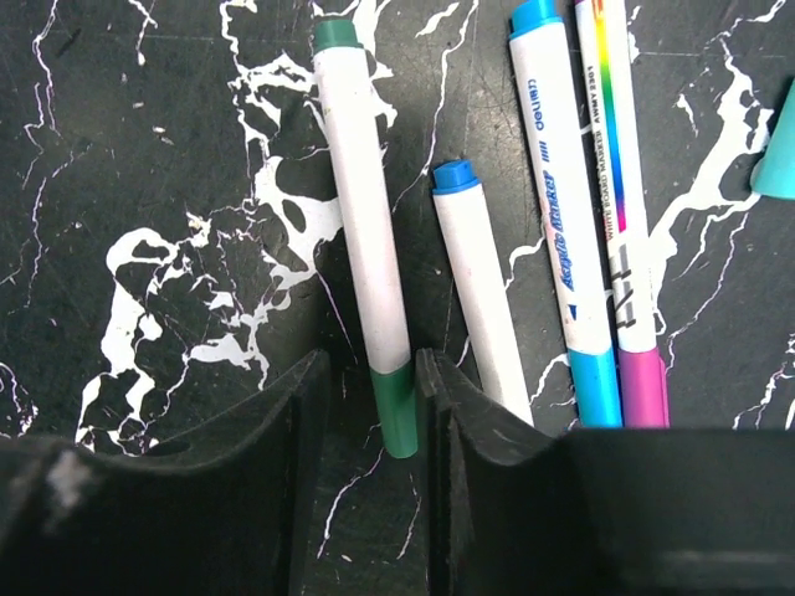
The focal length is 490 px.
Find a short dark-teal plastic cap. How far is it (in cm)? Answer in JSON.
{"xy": [336, 31], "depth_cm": 11.1}
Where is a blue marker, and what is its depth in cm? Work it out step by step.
Position in the image: (539, 46)
Edge pixels: (543, 218), (591, 210)
Size in pixels = √((591 - 543)² + (218 - 210)²) = 49 px
Actual size ≈ 1.2 cm
Distance = focal length × actual size / size in pixels = 490 × 1.2 / 49 = 12.0 cm
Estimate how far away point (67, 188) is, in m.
0.14
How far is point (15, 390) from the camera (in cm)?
16.0
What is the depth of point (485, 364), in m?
0.14
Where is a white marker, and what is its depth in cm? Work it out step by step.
Position in the image: (460, 199)
Edge pixels: (460, 300), (503, 290)
Size in pixels = √((503 - 460)² + (300 - 290)²) = 44 px
Actual size ≈ 1.2 cm
Distance = focal length × actual size / size in pixels = 490 × 1.2 / 44 = 13.4 cm
